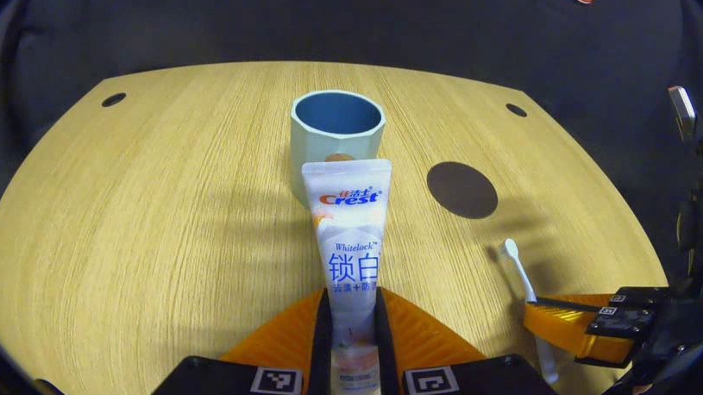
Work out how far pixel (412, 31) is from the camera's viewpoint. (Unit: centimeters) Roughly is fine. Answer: around 46 centimeters
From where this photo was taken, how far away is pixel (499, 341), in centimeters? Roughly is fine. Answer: around 19 centimeters
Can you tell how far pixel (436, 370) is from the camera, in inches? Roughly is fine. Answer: around 3 inches
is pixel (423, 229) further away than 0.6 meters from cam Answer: nope
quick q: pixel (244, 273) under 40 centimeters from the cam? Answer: yep
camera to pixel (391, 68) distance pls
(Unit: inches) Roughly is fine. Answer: around 22 inches
